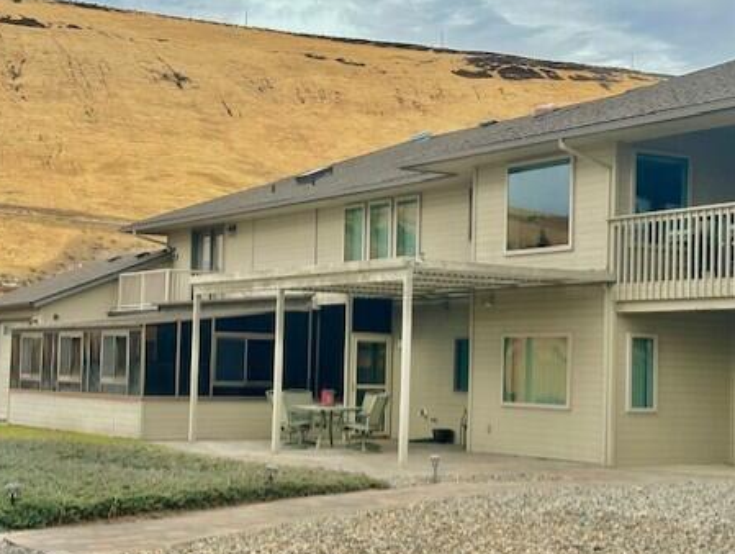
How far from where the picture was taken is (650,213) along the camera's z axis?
18020 mm

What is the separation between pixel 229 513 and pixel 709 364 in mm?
9098

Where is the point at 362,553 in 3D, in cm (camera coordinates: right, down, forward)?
(-4, 212, 984)

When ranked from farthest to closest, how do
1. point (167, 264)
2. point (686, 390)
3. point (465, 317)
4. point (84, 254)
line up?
point (84, 254)
point (167, 264)
point (465, 317)
point (686, 390)

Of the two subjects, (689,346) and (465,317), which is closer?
(689,346)

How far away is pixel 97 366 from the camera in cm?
2524

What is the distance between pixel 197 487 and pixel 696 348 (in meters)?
8.74

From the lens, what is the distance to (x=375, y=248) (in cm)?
2456

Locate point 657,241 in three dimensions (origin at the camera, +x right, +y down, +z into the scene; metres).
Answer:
(4.11, -0.50, 18.11)

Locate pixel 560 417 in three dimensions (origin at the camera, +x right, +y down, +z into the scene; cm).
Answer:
(292, 211, 1928)

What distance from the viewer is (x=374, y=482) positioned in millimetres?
14956

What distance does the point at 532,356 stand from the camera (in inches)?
792

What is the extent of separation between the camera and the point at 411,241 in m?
23.7

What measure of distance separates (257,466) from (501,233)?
21.3 ft

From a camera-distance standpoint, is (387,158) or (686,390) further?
(387,158)

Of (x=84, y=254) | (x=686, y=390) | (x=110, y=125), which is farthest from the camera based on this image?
(x=110, y=125)

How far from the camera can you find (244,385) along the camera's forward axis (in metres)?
24.1

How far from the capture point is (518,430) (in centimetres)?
2011

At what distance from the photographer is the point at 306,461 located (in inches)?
728

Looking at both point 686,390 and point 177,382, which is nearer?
point 686,390

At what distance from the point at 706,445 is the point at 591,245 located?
3475 mm

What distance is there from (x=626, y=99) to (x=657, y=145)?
1.37 metres

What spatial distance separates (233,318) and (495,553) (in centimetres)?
1508
